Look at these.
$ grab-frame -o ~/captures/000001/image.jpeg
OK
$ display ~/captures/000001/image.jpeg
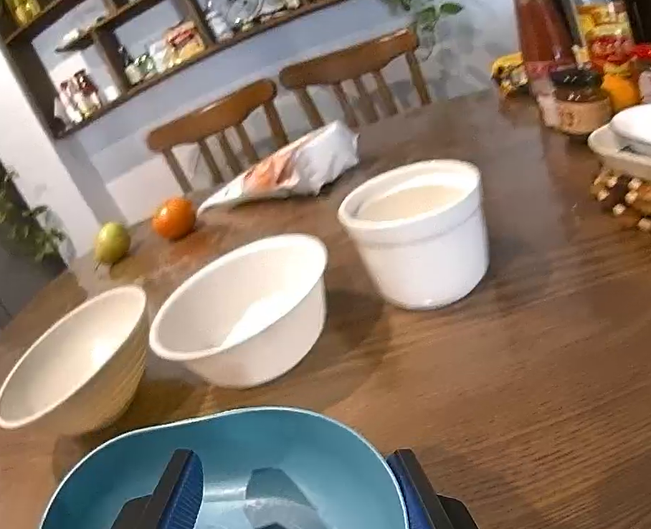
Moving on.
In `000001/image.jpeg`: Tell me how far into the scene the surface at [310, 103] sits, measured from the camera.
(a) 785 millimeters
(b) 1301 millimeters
(b)
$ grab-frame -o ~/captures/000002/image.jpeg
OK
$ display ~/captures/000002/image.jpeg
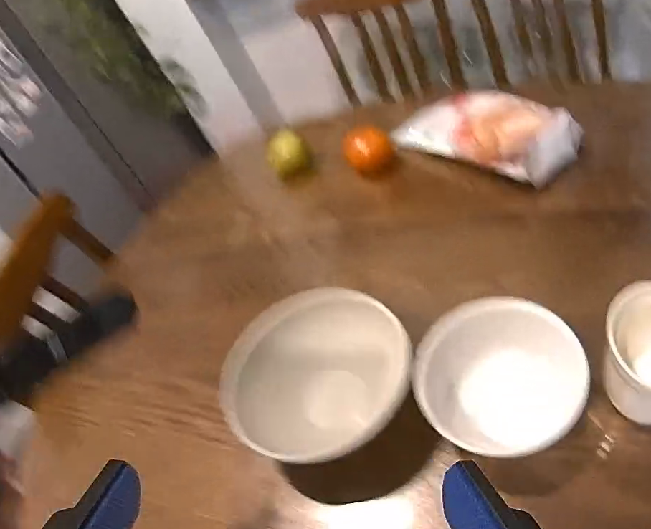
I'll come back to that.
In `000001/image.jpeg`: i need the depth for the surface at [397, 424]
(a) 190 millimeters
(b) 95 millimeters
(a)
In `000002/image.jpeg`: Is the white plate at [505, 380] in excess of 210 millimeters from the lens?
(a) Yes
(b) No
(a)
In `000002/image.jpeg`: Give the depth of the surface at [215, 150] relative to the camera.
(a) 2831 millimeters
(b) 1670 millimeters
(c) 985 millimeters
(b)
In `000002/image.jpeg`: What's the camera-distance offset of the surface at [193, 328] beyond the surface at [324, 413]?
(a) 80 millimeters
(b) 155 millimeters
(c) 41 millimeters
(b)
